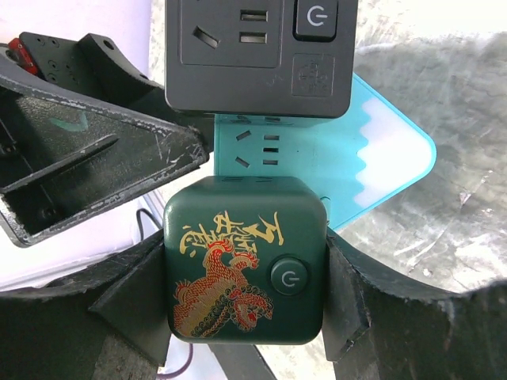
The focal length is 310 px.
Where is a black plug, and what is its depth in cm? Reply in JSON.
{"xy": [247, 57], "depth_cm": 9.2}
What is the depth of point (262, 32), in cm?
9.0
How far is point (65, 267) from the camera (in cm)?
69.9
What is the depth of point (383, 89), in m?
0.204
